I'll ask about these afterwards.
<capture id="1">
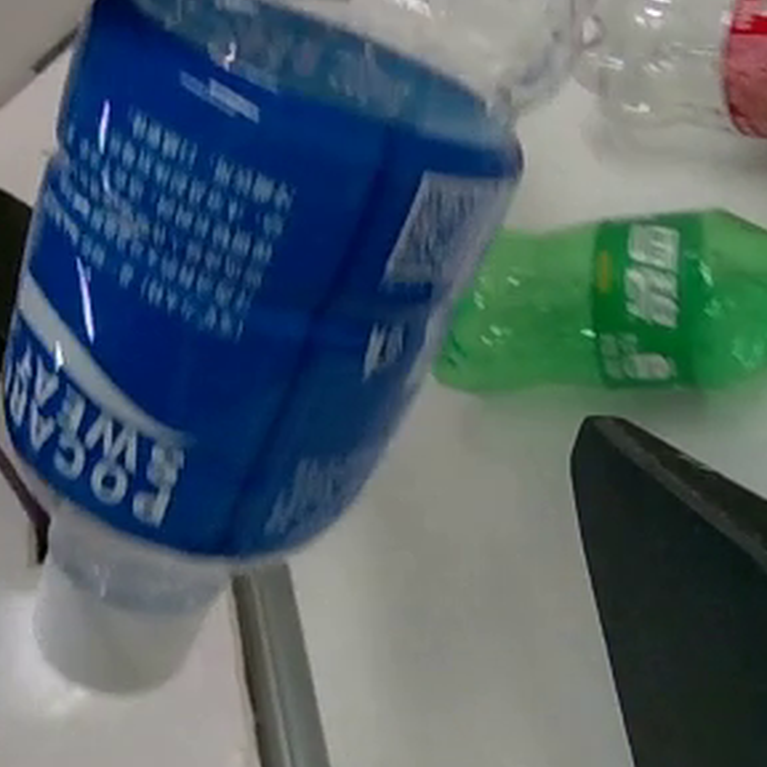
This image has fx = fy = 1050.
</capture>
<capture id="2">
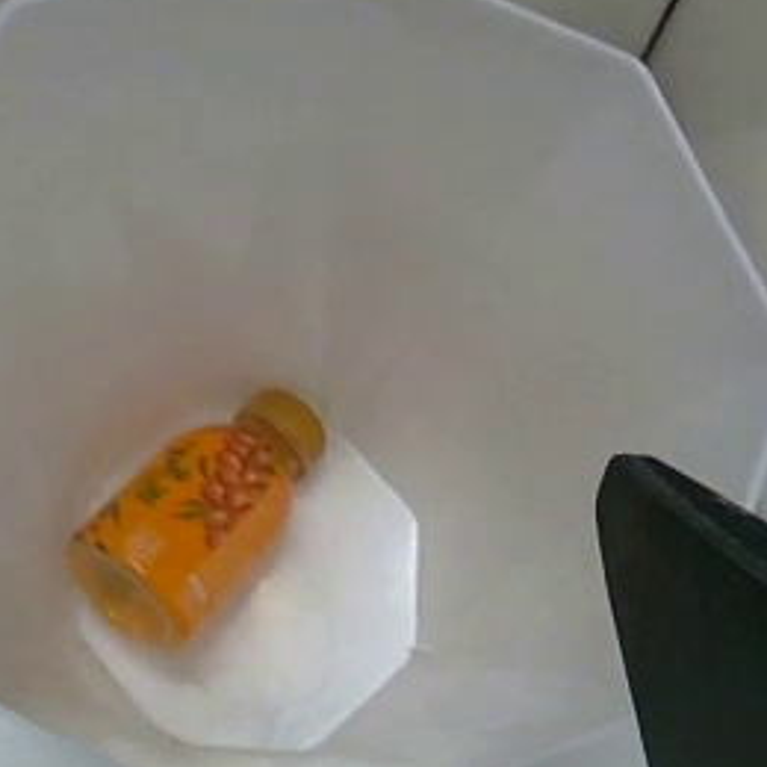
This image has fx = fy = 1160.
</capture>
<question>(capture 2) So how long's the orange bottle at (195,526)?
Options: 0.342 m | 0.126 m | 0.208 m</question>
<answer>0.126 m</answer>
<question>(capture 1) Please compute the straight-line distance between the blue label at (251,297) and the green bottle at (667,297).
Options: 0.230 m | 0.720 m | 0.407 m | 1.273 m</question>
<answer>0.230 m</answer>
